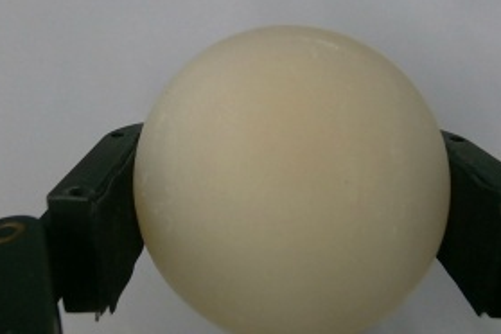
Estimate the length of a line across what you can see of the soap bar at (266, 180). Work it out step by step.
Real size ≈ 6.1 cm
Endpoints: (135, 180), (448, 180)
Size in the image = 448 − 135 = 313 px
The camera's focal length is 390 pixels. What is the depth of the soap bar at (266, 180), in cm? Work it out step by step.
Distance from the camera = focal length × real size / size in the image = 390 × 6.1 / 313 = 7.6 cm
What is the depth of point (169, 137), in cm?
7.6
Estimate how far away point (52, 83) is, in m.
0.16
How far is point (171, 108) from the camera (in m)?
0.08
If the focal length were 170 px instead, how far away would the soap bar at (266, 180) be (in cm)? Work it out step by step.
Distance from the camera = focal length × real size / size in the image = 170 × 6.1 / 313 = 3.3 cm
